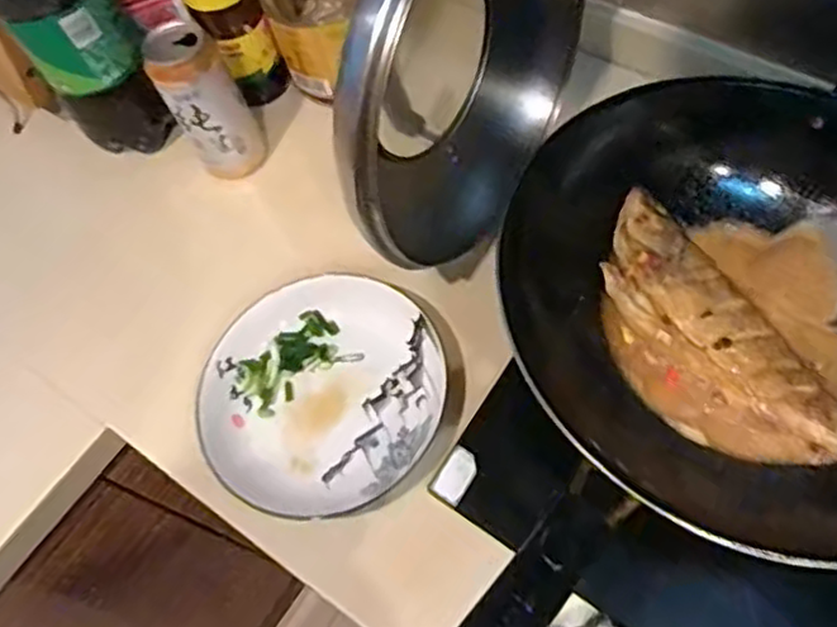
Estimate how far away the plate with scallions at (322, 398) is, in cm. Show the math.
Edge pixels: (195, 396), (448, 396)
Real size ≈ 21.4 cm
Apparent size = 448 − 195 = 253 px
Focal length ≈ 740 px
Distance = focal length × real size / apparent size = 740 × 21.4 / 253 = 62.6 cm
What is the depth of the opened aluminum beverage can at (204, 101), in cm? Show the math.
Edge pixels: (162, 26), (250, 176)
Real size ≈ 16.7 cm
Apparent size = √((250 − 162)² + (176 − 26)²) = 174 px
Distance = focal length × real size / apparent size = 740 × 16.7 / 174 = 71.0 cm
